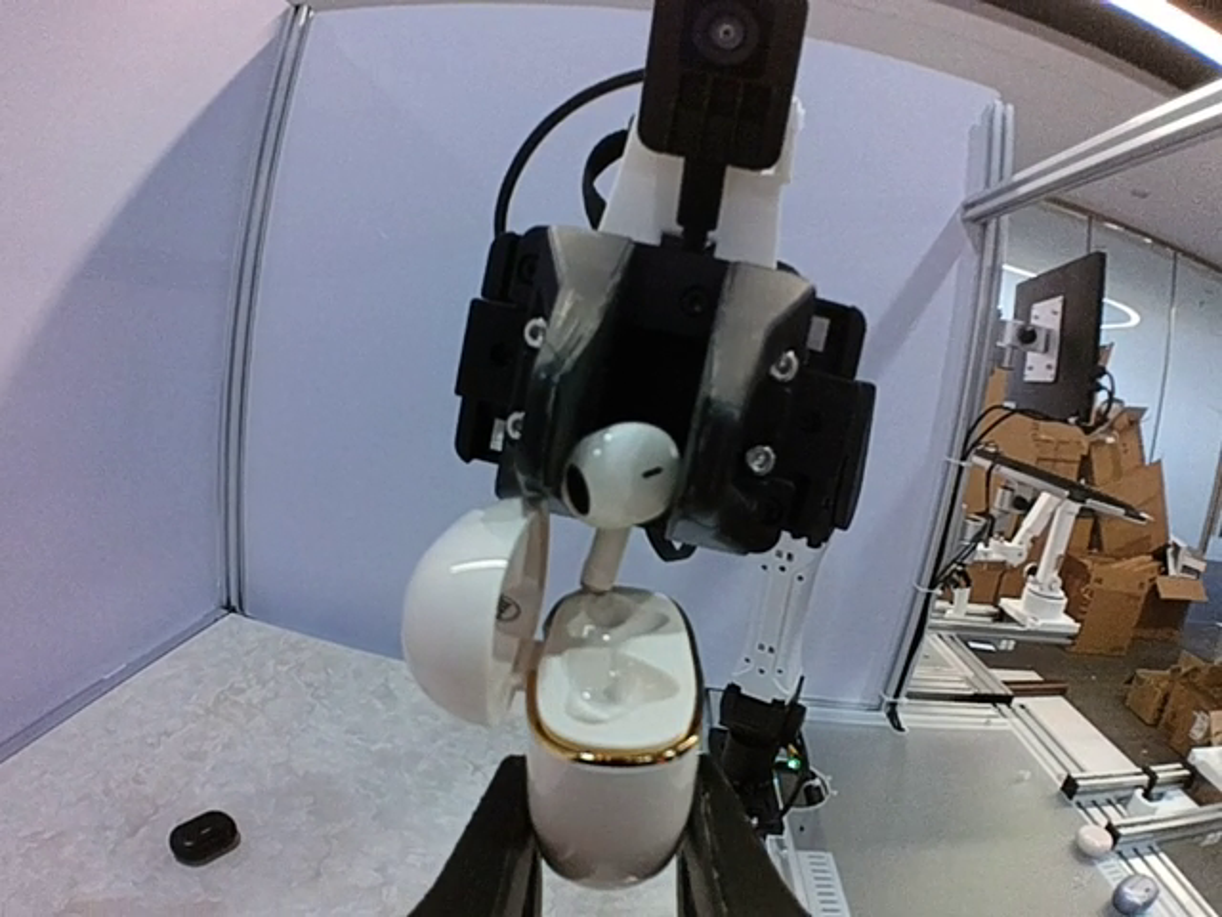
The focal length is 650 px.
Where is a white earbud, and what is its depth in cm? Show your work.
Pixel: (621, 476)
Edges: (567, 469), (643, 523)
Size in pixels = √((643 - 567)² + (523 - 469)²) = 93 px
Real size ≈ 1.4 cm
Distance = focal length × real size / size in pixels = 650 × 1.4 / 93 = 9.8 cm
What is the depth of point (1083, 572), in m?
2.984
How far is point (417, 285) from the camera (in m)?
0.834
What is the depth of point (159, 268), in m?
0.658
